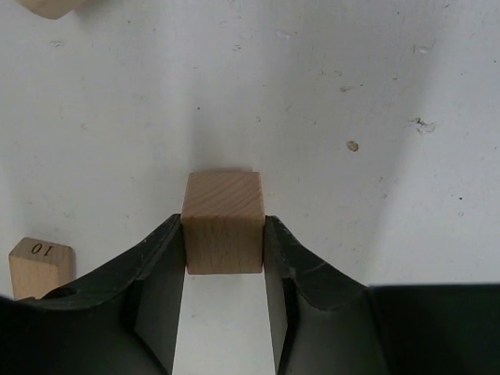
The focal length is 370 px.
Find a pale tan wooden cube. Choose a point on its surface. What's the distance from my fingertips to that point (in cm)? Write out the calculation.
Where the fingertips would meet: pixel (224, 220), depth ≈ 14.9 cm
Pale tan wooden cube: pixel (223, 201), depth ≈ 13.8 cm
Ahead = object depth − fingertip depth = 13.8 − 14.9 = -1.1 cm
Right of the fingertips ≈ 0.0 cm
Down from the fingertips ≈ -0.8 cm
Total distance = √(ahead² + right² + down²) = √((-1.1)² + 0.0² + (-0.8)²) = 1.4 cm
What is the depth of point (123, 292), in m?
0.071
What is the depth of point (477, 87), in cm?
13.4
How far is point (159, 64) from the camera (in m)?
0.137
